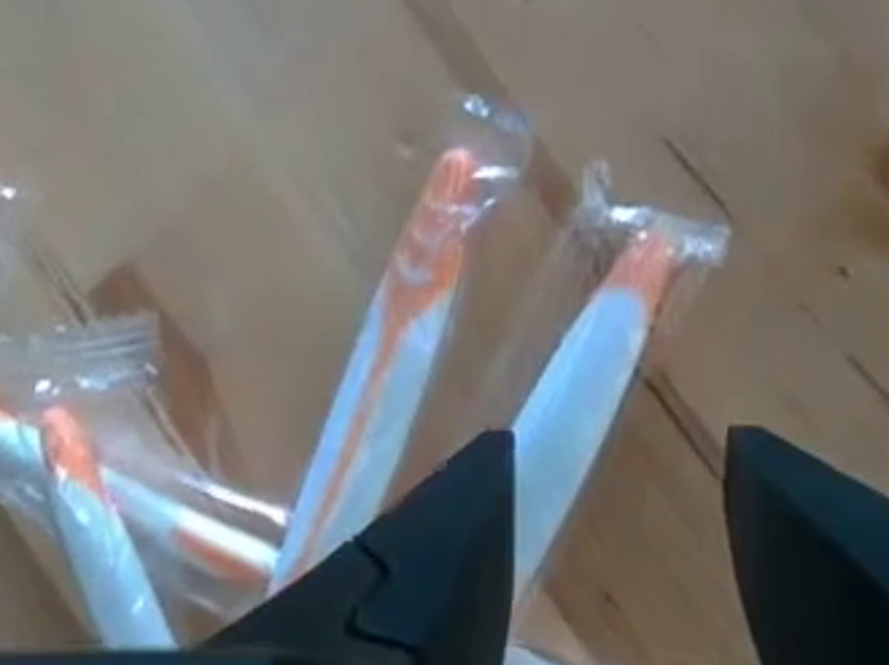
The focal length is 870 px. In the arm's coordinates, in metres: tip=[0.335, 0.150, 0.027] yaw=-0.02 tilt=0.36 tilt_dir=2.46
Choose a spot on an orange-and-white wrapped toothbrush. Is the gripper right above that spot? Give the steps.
Orange-and-white wrapped toothbrush: pixel (575, 389)
Going straight down, the gripper lands at: (674, 395)
Gap right in the image ~ -0.014 m
Gap up in the image ~ 0.002 m
Image right, in the arm's axes = (cos(yaw), sin(yaw)) = (cos(-0.02), sin(-0.02)) = (1.000, -0.020)
Image up, in the arm's axes = (-sin(yaw), cos(yaw)) = (0.020, 1.000)
Move = gap right * image right + gap up * image up = -0.014 * (1.000, -0.020) + 0.002 * (0.020, 1.000) = (-0.014, 0.002) m
Goal = tip + move = (0.335, 0.150) + (-0.014, 0.002) = (0.321, 0.152) m
Distance to move = sqrt((-0.014)**2 + 0.002**2) = 0.014 m
Lined up (within 0.02 m)? 0.014 < 0.02, so yes
